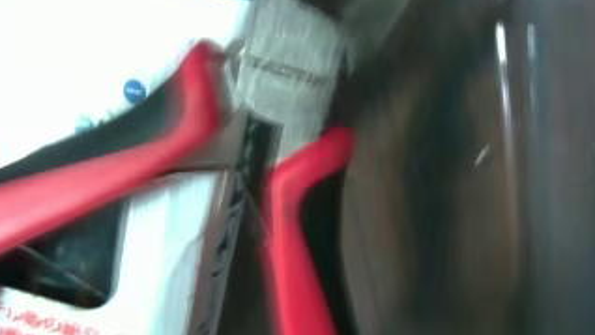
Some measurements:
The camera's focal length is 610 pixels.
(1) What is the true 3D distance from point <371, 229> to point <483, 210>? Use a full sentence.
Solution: The direct distance between point <371, 229> and point <483, 210> works out to 2.3 cm.
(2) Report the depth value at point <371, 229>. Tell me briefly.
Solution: The picture puts point <371, 229> at a depth of 12.4 cm.
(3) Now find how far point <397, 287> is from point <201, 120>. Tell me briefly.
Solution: Going straight from point <201, 120> to point <397, 287> covers 5.8 cm.
